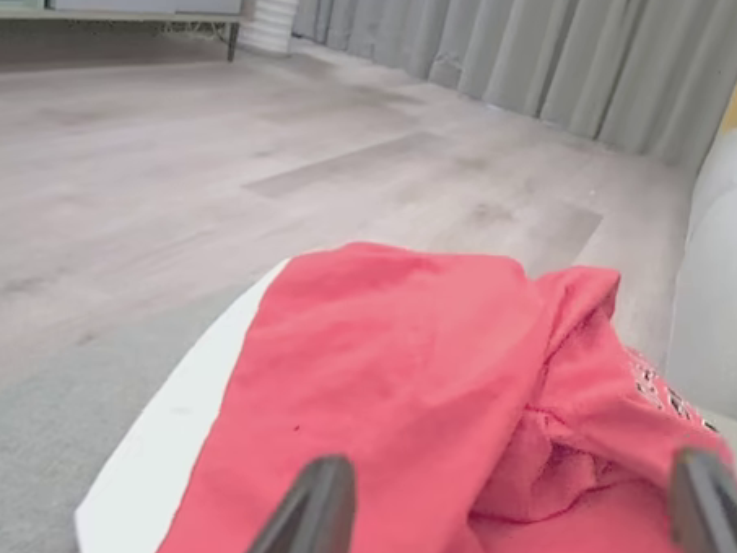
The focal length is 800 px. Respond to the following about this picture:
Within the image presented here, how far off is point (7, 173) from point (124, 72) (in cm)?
105.0

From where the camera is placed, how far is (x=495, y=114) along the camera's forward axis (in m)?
3.638

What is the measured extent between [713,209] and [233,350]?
4.953 feet

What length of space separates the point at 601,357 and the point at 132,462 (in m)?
0.171

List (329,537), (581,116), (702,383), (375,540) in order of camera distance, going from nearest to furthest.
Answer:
(329,537)
(375,540)
(702,383)
(581,116)

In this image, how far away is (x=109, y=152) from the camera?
1909 mm

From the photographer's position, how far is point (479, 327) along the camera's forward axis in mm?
296

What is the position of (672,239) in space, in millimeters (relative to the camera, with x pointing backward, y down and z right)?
(-2397, -121, 938)

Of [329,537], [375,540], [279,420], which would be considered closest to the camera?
[329,537]

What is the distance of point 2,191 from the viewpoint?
158.2 centimetres

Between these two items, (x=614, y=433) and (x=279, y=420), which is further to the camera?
(x=279, y=420)

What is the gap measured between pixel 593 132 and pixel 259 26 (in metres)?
1.556

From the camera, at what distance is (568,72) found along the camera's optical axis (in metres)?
3.810

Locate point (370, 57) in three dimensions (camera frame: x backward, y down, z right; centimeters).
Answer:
(-415.8, -105.4, 3.0)

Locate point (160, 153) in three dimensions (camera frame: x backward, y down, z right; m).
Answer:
(-1.971, -0.268, -0.459)

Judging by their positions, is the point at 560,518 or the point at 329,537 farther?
the point at 560,518

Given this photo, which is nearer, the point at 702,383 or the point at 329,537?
the point at 329,537

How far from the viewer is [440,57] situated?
402.7 centimetres

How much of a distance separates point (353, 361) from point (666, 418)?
0.119m

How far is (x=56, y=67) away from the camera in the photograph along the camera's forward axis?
2485 millimetres

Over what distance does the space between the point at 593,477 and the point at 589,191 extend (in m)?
2.637

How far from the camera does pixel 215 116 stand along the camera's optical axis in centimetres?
240.0

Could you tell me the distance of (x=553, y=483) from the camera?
0.842 ft
